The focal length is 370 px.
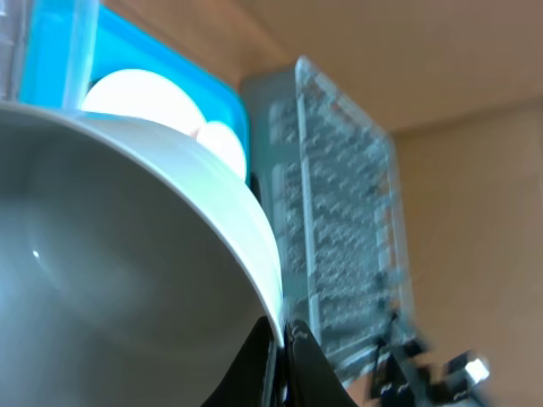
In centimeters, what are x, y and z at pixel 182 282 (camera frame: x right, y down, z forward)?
(-3.5, 3.1, 14.6)

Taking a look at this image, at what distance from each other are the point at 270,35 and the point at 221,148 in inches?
16.37

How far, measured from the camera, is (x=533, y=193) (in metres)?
0.90

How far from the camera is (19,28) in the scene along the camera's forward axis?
313 mm

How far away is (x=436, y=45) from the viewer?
2.375 ft

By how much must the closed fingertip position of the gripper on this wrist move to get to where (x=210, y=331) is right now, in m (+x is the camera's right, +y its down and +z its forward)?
(-0.025, 0.015, 0.046)

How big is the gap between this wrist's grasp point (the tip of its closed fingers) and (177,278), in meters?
0.06

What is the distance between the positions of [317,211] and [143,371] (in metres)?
0.55

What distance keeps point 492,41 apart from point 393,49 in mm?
193

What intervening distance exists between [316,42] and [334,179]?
10.69 inches

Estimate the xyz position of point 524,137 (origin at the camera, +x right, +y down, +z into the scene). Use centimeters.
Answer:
(65.6, -17.2, 92.8)

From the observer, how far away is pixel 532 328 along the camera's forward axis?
873mm

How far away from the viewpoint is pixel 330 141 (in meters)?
0.75

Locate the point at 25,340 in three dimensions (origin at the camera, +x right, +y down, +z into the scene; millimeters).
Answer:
(-84, 47, 127)

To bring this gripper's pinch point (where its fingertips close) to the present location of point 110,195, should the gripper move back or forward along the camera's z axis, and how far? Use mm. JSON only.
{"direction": "forward", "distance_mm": 34}

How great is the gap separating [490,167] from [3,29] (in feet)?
3.42

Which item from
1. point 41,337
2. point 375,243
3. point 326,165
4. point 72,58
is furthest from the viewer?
point 375,243

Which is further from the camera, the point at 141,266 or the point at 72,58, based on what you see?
the point at 72,58

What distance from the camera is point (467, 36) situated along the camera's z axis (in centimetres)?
69.9

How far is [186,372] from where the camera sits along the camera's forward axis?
13.6cm

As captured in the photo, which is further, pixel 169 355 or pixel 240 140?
pixel 240 140

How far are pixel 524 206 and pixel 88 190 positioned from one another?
1.06m

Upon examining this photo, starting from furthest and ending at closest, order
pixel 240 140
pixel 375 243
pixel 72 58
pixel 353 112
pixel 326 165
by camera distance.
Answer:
pixel 375 243
pixel 353 112
pixel 326 165
pixel 240 140
pixel 72 58

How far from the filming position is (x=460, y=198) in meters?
0.99

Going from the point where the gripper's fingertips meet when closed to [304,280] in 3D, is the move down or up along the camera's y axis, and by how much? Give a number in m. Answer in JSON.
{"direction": "down", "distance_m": 0.069}

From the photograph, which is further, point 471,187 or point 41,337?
point 471,187

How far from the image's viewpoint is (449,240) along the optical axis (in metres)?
0.99
